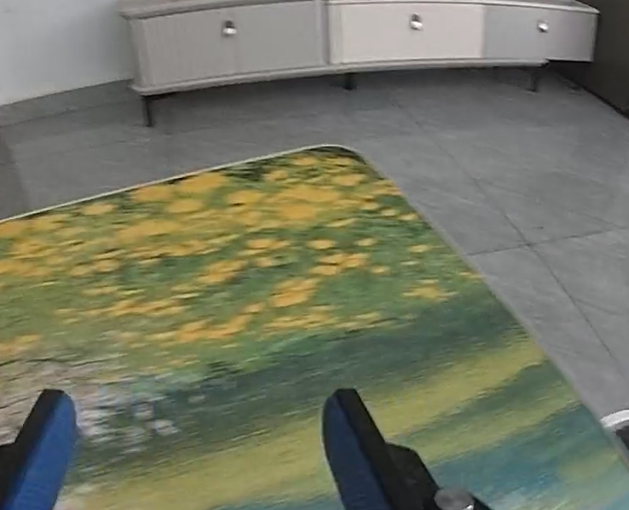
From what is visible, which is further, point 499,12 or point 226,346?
point 499,12

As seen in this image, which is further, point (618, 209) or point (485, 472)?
point (618, 209)

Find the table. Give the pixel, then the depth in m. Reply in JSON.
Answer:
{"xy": [123, 301], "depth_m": 0.328}

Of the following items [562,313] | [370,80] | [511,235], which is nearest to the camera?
[562,313]

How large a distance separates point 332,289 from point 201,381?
10.5 cm

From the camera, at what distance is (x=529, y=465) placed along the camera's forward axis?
0.770 feet

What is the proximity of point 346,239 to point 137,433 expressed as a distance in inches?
7.96

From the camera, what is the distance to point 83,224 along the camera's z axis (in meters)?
0.400

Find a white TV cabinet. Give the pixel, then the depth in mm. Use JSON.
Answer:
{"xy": [353, 29], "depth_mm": 1621}

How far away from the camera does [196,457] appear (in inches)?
9.45

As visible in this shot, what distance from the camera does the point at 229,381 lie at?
27.8 cm

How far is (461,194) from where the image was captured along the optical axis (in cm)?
131.6

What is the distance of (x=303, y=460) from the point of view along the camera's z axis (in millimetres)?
241

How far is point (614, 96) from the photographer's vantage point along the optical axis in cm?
184.4

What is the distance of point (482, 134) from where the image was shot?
1608mm

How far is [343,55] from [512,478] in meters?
1.632

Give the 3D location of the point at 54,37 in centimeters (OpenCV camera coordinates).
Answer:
(-91.3, -81.4, 162.0)

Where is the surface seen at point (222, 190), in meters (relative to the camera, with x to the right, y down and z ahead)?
(-0.077, -0.055, 0.438)

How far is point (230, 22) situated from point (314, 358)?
4.787ft
